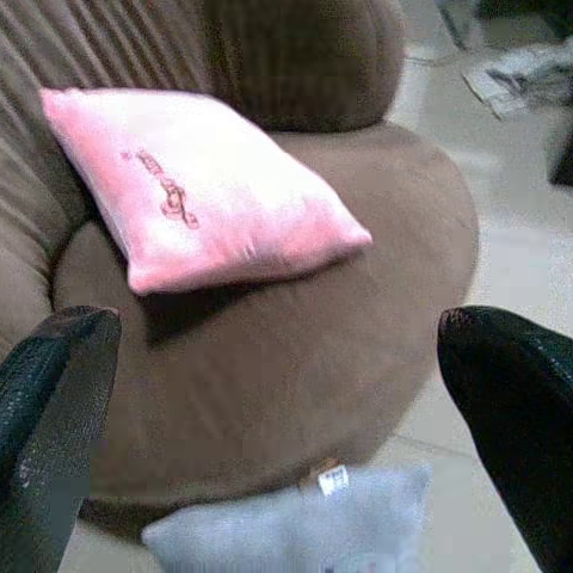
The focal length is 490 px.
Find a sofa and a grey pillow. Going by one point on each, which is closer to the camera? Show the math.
Sofa: pixel (254, 381), depth ≈ 48.8 cm
Grey pillow: pixel (303, 525), depth ≈ 44.3 cm
Depths: 44.3 < 48.8
Answer: grey pillow
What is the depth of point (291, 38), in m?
0.727
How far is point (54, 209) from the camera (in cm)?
65.2
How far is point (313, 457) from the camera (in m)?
0.474
